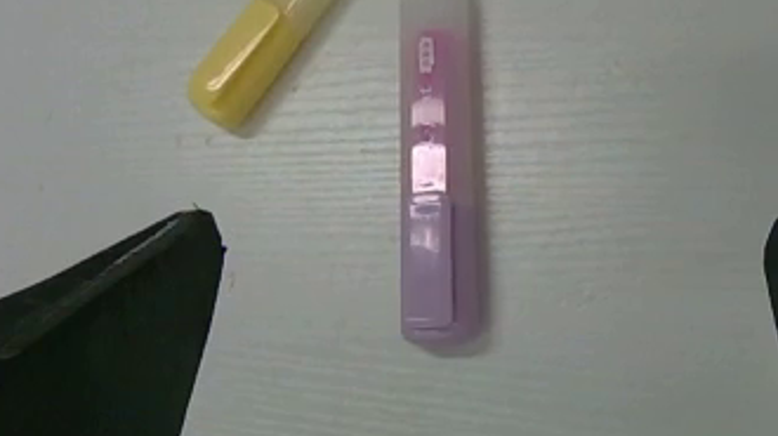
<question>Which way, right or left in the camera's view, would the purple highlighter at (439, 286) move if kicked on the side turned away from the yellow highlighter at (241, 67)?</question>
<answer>left</answer>
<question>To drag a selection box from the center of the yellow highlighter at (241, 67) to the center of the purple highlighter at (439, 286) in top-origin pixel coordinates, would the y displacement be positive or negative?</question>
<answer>positive</answer>
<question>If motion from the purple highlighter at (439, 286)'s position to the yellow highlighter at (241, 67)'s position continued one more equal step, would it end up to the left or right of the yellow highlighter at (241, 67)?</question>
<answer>left</answer>
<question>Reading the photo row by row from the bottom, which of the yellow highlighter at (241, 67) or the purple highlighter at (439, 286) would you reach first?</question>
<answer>the purple highlighter</answer>
